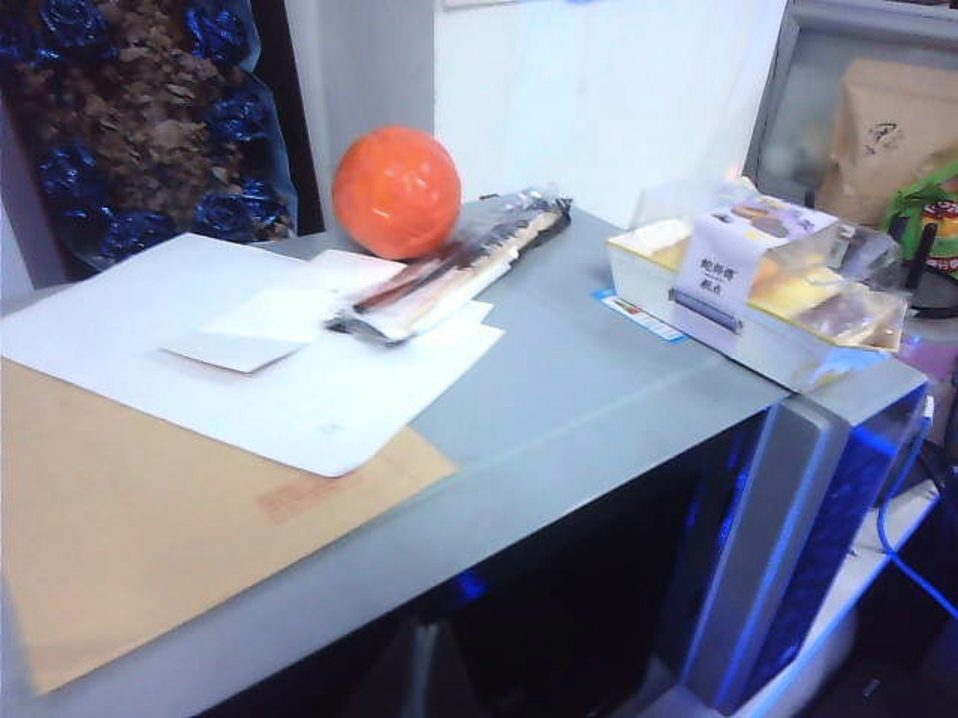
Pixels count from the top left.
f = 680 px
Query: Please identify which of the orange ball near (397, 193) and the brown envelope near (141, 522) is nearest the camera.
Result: brown envelope
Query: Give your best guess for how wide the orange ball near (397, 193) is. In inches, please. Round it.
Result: 3
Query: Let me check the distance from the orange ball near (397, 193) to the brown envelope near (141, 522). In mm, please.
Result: 212
